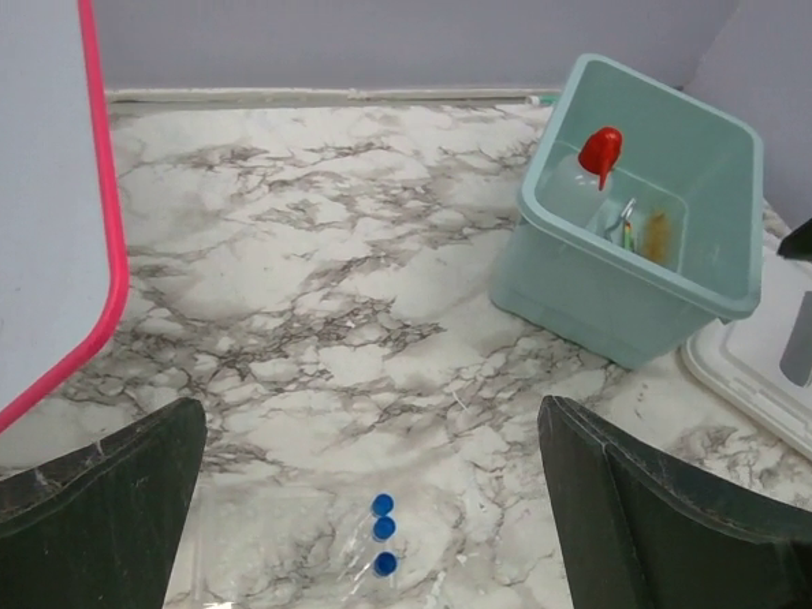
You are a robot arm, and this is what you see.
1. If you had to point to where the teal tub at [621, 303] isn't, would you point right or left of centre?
left
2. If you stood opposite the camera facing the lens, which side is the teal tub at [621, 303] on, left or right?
left
